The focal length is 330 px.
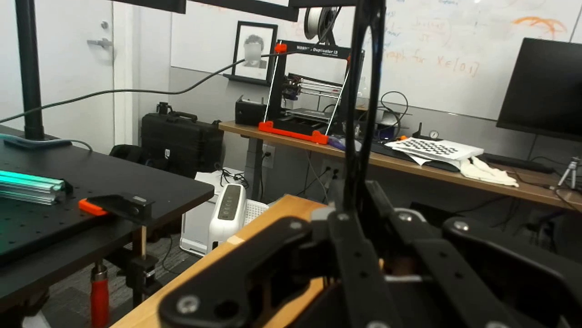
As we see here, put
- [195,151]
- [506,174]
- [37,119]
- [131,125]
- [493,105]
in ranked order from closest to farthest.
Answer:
[37,119] → [506,174] → [493,105] → [195,151] → [131,125]

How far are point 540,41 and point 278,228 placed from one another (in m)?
1.856

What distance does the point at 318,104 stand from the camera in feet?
6.635

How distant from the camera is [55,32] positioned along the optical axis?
184.3 cm

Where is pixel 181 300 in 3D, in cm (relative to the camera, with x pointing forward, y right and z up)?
(8.5, -2.8, -3.4)

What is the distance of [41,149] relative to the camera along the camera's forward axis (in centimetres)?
63.4

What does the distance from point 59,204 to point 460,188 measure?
6.400ft

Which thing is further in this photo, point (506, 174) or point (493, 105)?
point (493, 105)

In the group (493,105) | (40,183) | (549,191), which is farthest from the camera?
(493,105)

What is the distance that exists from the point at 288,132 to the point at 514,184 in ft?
3.008

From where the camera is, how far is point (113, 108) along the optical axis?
2.262 metres

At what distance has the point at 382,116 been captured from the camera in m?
1.784

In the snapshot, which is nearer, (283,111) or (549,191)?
(549,191)

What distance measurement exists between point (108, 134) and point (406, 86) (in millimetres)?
1954

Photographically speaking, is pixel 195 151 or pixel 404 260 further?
pixel 195 151

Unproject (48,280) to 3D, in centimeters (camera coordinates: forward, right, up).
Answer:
(31.8, -23.2, -10.9)

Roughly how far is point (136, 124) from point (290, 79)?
127.4cm

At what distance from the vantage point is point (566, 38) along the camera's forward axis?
162.1 centimetres

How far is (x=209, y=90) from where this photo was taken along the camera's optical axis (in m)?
2.396

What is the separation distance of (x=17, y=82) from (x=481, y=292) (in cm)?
222.7

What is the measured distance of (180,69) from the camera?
96.11 inches

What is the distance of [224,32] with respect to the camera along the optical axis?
7.414 ft

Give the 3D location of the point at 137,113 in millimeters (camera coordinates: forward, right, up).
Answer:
(2318, -1077, 362)
